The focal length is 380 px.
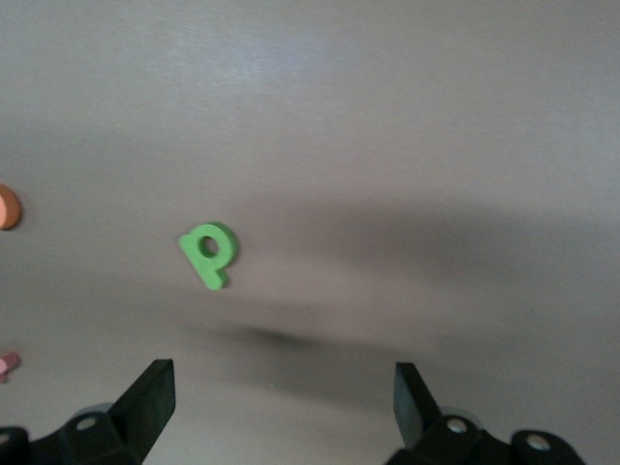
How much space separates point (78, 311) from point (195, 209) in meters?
0.095

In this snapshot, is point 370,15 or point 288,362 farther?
point 288,362

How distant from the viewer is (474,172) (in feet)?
0.580

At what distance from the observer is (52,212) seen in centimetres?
20.0

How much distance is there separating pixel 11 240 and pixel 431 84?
9.26 inches

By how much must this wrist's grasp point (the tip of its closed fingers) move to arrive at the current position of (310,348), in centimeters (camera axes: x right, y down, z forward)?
(1.0, 0.3, 4.1)

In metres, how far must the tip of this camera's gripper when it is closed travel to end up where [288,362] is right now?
0.046

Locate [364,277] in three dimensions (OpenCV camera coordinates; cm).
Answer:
(2.7, 2.2, 19.3)

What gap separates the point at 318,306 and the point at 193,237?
7.4 cm

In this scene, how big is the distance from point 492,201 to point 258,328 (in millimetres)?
137

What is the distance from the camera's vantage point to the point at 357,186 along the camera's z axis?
183 mm

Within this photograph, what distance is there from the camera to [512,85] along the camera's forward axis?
0.167 metres

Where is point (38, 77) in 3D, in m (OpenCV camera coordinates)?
(-0.136, -0.077, 0.184)

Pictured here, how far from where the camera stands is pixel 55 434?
103 mm

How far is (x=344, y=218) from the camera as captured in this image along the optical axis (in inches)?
7.36

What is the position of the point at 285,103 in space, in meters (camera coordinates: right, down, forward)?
(-0.013, -0.062, 0.177)

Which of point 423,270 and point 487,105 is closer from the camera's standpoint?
point 487,105

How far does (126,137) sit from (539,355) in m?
0.240

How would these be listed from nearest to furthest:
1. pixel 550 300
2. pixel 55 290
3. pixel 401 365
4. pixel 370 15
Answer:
pixel 401 365
pixel 370 15
pixel 550 300
pixel 55 290

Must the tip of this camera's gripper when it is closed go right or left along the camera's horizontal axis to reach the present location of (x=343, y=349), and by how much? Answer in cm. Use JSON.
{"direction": "right", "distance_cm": 2.8}

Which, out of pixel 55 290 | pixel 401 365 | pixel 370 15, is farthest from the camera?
pixel 55 290

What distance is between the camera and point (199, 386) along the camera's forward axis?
0.712 ft

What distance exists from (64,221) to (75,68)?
0.258 ft

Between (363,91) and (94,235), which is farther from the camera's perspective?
(94,235)

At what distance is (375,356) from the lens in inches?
7.99

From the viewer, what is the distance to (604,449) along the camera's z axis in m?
0.204

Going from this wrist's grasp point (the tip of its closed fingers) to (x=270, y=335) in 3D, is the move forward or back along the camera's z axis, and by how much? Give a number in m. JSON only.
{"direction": "forward", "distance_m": 0.042}
